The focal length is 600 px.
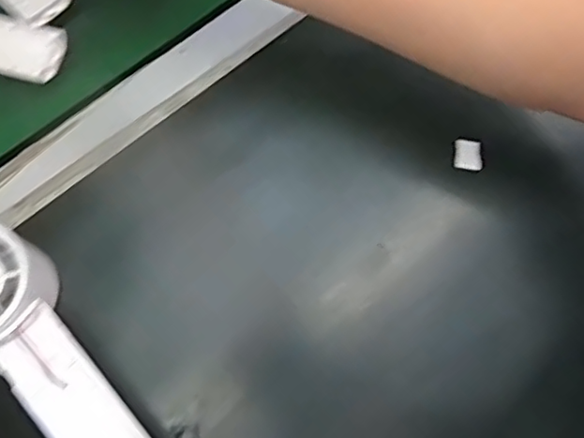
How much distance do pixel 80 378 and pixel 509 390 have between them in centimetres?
32.9

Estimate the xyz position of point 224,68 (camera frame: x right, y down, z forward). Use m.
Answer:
(-0.044, -0.097, 0.380)

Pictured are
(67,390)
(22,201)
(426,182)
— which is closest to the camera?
(67,390)

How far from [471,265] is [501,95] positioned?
0.640 feet

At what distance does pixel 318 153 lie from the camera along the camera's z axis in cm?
45.7

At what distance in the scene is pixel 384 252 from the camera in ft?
1.575

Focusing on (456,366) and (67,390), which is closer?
(67,390)

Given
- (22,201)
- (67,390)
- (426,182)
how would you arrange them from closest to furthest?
(67,390)
(22,201)
(426,182)

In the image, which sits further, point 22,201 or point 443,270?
point 443,270

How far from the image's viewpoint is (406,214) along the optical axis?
47.0 centimetres

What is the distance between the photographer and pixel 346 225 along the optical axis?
47.7cm

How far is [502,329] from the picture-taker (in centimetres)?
47.6

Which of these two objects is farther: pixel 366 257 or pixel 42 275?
pixel 366 257

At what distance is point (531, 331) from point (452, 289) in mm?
66

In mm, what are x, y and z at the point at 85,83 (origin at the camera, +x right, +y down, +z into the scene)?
(-135, -89, 382)

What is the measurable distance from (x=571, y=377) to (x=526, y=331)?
0.044m

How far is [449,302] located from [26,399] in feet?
1.040

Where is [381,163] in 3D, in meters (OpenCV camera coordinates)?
(0.069, -0.043, 0.457)

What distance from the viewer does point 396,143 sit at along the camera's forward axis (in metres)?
0.449

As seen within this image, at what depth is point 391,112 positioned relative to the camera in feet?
1.434

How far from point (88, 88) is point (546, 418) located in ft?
1.355

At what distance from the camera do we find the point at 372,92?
0.430 m

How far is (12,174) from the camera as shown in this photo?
0.354 metres
